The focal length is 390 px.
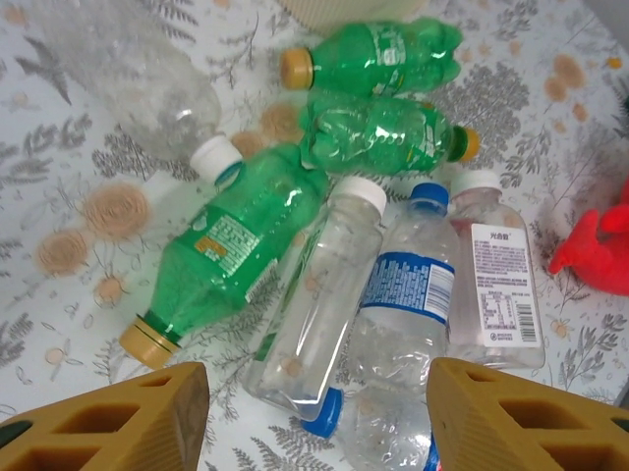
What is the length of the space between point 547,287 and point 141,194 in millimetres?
359

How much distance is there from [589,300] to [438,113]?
23.7 cm

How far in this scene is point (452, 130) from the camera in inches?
12.72

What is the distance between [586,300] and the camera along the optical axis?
36.4 cm

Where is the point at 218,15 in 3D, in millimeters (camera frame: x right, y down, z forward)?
(-79, -192, 333)

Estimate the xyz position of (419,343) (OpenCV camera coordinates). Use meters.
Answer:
(0.068, 0.068, 0.241)

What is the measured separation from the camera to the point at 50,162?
262mm

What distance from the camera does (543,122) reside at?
416mm

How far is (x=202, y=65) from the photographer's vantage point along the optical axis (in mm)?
316

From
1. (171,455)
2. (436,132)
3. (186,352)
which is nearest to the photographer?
(171,455)

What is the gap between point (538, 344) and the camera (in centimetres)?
28.5

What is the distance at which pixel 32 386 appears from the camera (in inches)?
8.89

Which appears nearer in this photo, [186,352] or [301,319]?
[301,319]

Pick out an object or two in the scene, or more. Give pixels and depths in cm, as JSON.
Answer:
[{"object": "table", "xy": [59, 167], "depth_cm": 26.3}, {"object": "plastic bottles", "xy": [408, 294], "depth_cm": 25.4}]

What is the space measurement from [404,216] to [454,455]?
0.236 metres

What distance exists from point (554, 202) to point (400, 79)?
21.1cm

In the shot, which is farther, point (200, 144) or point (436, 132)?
point (436, 132)

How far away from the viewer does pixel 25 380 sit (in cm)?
22.5
